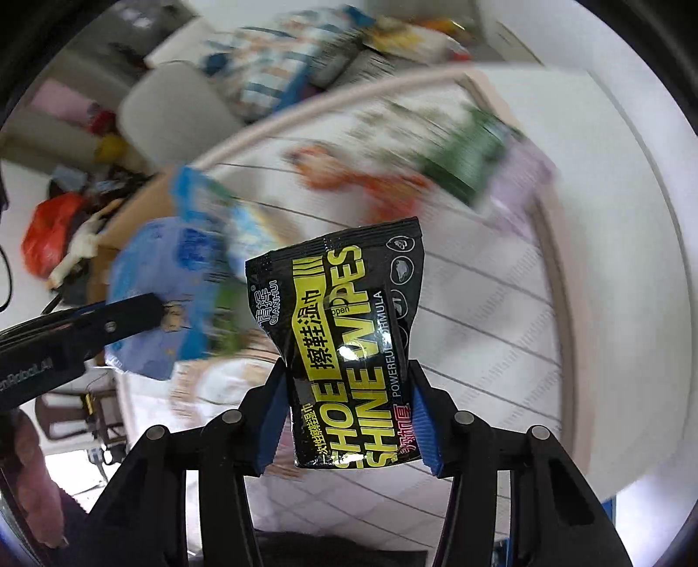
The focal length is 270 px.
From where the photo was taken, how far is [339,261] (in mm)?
125

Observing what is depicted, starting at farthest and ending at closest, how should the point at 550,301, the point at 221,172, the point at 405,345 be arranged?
the point at 221,172 → the point at 550,301 → the point at 405,345

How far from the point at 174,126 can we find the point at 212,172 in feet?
1.709

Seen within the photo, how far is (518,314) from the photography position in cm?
23.8

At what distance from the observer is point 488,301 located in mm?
250

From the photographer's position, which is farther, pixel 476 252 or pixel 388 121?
pixel 388 121

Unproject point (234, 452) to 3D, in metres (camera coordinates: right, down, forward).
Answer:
(-0.037, 0.052, 0.074)

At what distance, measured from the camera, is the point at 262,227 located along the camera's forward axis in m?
0.302

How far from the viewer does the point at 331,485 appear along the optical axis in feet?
0.922

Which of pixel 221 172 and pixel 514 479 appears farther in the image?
pixel 221 172

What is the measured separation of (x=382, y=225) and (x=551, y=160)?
28.3 cm

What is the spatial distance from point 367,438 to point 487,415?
19.6 centimetres

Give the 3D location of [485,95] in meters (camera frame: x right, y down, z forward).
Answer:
(0.196, -0.282, 0.261)

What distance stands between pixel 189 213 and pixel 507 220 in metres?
0.372

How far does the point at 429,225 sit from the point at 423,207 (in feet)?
0.074

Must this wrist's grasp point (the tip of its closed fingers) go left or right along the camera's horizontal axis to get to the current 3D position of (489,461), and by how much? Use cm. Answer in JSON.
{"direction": "right", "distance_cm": 3.9}

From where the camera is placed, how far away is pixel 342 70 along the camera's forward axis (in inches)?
25.13

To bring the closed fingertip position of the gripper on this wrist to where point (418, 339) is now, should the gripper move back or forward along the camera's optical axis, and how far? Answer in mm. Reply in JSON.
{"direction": "forward", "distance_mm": 141}

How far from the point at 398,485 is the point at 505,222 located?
323mm

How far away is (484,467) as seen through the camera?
55mm

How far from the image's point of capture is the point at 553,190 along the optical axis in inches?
9.03

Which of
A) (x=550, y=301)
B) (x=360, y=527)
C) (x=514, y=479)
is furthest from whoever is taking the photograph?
(x=360, y=527)

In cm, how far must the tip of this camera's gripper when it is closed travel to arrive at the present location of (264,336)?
22.7

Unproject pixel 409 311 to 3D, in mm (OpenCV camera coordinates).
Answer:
(29, 7, 119)

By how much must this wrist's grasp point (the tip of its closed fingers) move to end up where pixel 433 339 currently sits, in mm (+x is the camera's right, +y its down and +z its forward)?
(89, 8, 136)

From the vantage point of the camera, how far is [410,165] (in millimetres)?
290
